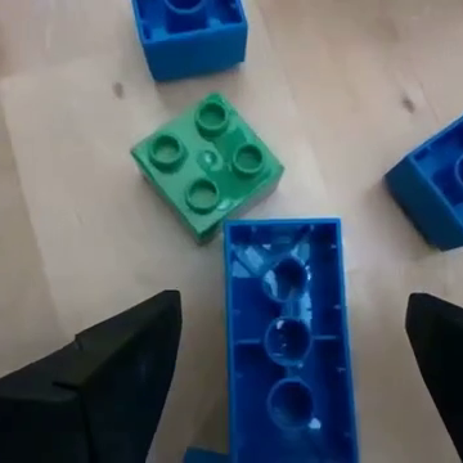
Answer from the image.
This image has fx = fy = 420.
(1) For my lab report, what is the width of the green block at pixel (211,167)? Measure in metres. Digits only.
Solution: 0.029
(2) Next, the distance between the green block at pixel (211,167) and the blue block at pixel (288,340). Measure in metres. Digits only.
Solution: 0.047
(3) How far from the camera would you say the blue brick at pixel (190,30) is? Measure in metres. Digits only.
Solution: 0.117
